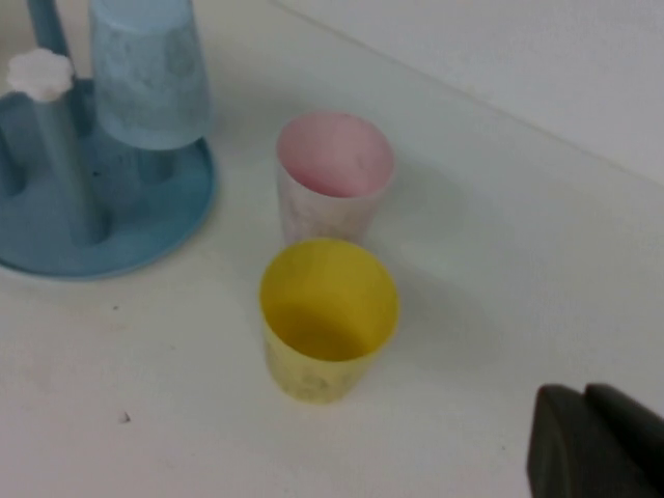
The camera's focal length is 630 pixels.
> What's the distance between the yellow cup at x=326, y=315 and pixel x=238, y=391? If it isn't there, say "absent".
7.2 centimeters
